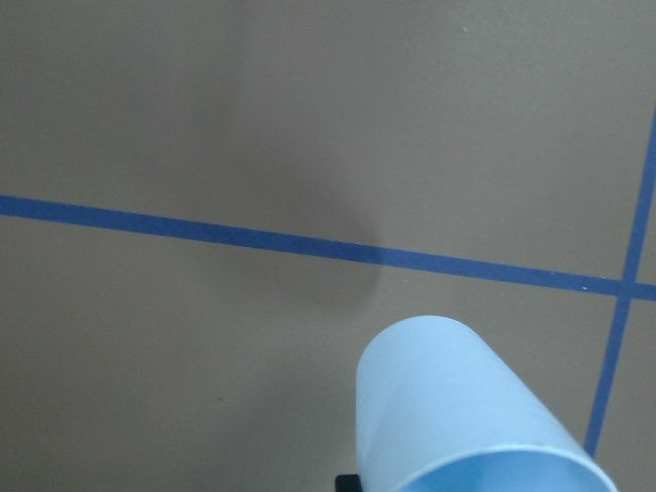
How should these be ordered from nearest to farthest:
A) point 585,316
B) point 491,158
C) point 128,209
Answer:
point 128,209
point 491,158
point 585,316

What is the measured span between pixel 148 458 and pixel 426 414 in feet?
0.632

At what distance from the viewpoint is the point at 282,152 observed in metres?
0.249

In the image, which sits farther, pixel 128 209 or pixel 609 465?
pixel 609 465

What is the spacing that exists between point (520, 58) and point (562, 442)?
20.8cm

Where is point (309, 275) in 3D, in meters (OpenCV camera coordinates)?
(-0.010, 0.015, 0.260)

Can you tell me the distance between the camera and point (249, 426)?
0.268 m

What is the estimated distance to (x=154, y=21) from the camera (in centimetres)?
23.2

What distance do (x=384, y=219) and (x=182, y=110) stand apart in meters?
0.119

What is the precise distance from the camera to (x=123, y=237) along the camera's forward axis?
0.800ft

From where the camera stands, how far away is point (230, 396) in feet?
0.865

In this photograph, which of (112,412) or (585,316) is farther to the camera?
(585,316)

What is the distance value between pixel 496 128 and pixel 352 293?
12.1 cm

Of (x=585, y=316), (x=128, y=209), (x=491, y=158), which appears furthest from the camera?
(x=585, y=316)

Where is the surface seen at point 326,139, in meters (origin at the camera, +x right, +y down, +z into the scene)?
(-0.001, -0.057, 0.251)

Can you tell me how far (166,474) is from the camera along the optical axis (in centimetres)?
26.5

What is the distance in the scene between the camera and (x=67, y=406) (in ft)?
0.828

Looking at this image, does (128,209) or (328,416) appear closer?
(128,209)

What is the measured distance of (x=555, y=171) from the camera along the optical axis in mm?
272

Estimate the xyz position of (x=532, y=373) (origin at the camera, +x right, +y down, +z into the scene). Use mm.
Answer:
(124, 76, 288)

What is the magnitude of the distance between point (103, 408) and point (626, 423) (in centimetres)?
31.7

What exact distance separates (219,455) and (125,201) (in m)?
0.149

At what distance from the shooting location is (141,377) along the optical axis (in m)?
0.256
